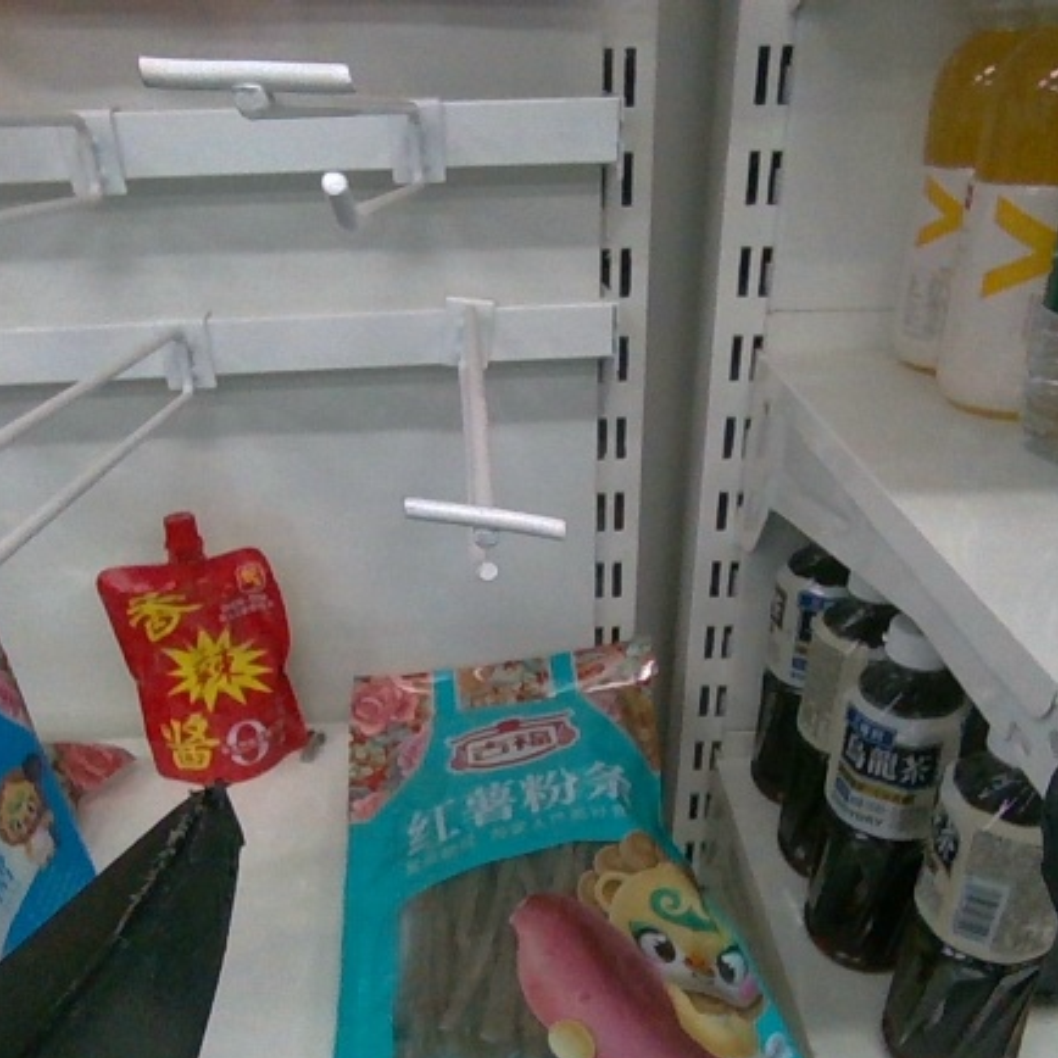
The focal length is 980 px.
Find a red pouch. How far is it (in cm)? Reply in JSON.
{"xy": [196, 620], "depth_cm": 56.5}
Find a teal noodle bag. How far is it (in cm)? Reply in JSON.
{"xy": [554, 1005], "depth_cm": 40.8}
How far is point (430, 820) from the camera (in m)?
0.533
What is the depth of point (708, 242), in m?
0.554
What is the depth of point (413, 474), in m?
0.587
